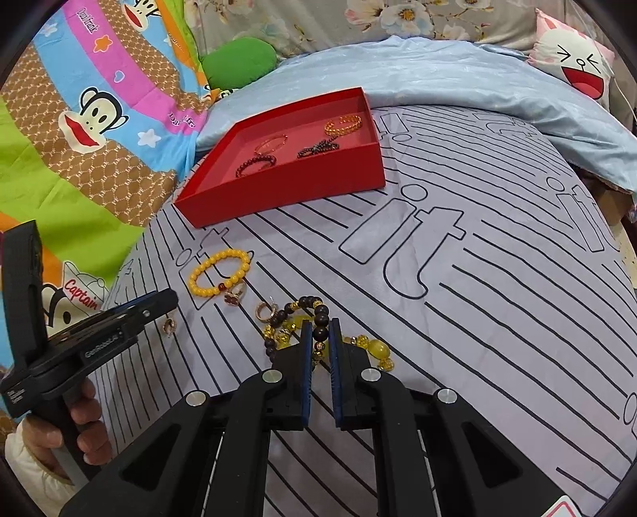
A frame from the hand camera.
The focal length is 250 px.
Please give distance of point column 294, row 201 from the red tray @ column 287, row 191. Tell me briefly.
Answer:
About 1.5 centimeters.
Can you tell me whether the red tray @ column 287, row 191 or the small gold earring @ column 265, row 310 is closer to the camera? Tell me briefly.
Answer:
Pretty sure it's the small gold earring.
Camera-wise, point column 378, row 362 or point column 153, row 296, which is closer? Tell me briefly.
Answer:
Point column 378, row 362, I think.
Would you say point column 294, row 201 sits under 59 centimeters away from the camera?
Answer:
Yes.
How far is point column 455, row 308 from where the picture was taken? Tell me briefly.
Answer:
14.4 centimeters, roughly.
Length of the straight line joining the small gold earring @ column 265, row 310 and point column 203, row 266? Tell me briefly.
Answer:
They're about 10.1 centimeters apart.
